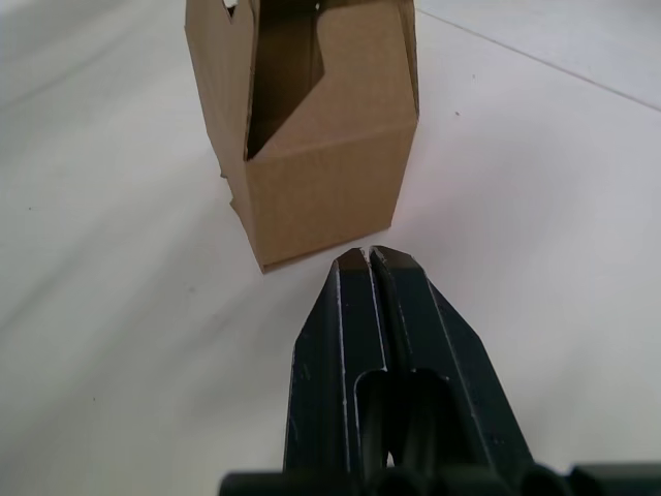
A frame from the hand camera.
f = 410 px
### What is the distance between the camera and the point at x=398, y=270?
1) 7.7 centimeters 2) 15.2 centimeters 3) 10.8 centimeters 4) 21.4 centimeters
1)

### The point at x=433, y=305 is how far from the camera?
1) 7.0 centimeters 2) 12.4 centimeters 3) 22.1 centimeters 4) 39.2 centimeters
1)

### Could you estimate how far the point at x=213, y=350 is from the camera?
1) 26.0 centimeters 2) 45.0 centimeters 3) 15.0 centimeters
3)

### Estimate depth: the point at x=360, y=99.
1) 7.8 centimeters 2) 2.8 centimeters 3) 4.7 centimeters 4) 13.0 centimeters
4)

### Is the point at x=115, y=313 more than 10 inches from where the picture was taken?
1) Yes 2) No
2)

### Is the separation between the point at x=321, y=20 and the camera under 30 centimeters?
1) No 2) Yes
2)

